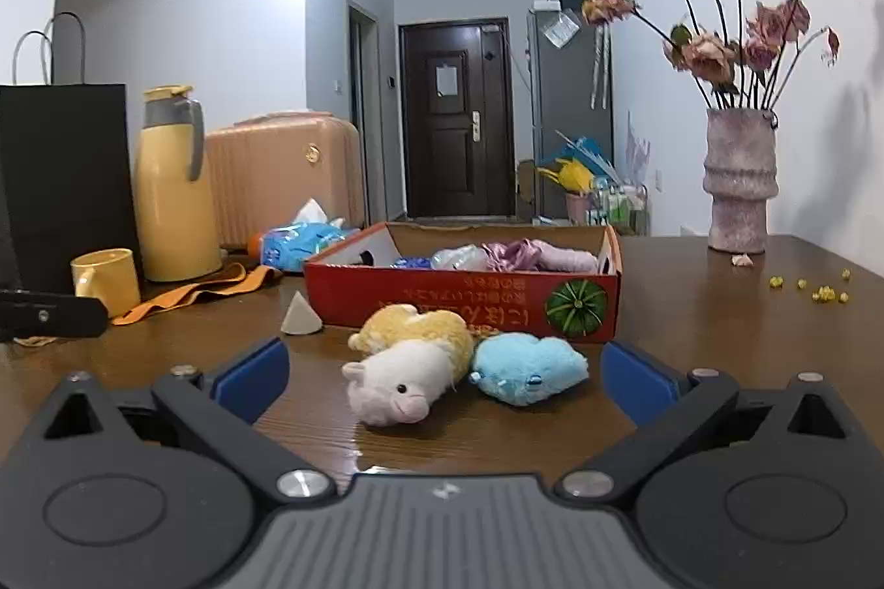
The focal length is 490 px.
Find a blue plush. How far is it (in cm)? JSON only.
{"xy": [520, 370], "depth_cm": 33.3}
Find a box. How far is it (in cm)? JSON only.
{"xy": [350, 279], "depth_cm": 49.1}
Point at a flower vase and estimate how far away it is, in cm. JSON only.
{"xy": [742, 137], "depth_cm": 65.4}
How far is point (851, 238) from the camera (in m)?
0.61
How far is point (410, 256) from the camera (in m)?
0.71
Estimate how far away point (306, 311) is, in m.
0.49
